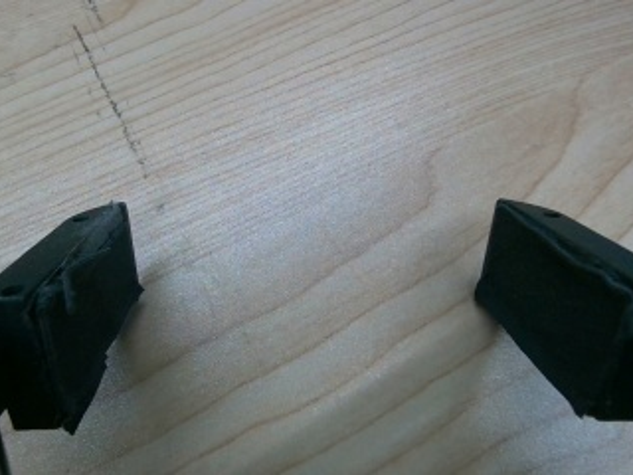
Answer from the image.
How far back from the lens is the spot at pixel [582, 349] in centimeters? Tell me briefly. Looks like 7.2cm.
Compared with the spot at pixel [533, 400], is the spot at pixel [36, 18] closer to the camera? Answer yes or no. no
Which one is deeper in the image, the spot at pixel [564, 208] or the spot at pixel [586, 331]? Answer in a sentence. The spot at pixel [564, 208] lies farther out.
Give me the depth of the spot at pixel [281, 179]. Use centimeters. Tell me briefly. About 11.5cm.
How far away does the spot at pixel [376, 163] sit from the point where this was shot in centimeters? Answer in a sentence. The spot at pixel [376, 163] sits about 11.9cm away.
